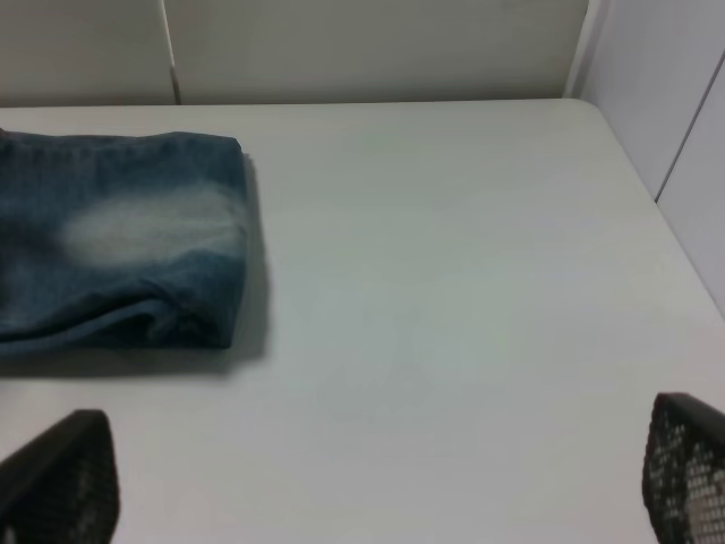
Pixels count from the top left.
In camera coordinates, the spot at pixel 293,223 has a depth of 21.9 in.
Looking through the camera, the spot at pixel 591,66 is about 27.8 in away.
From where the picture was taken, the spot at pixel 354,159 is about 24.5 in away.
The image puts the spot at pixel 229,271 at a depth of 19.0 in.
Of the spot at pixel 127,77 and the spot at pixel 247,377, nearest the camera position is the spot at pixel 247,377.
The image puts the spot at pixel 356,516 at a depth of 15.3 in.
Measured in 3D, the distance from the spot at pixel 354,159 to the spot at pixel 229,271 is 7.6 in.
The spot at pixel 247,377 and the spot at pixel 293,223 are 6.0 in apart.
